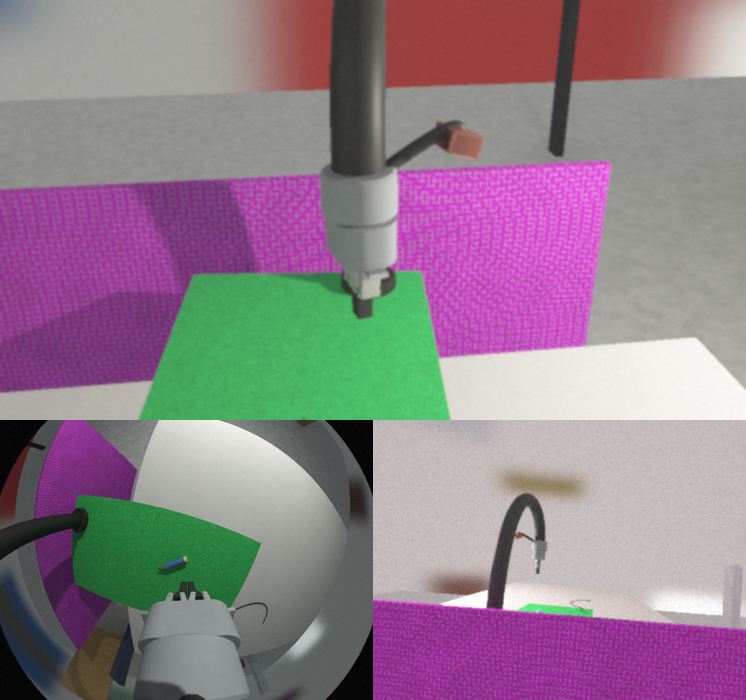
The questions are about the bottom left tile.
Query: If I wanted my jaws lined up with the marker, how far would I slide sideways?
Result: 3.4cm left
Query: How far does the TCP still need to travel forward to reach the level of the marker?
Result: 17.5cm
